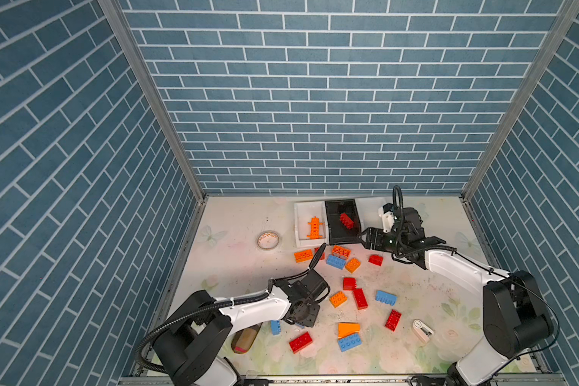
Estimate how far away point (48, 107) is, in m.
0.571
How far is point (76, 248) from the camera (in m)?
0.635
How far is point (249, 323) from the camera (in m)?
0.534
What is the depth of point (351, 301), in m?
0.923
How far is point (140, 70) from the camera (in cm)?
83.8
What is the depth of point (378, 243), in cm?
82.3
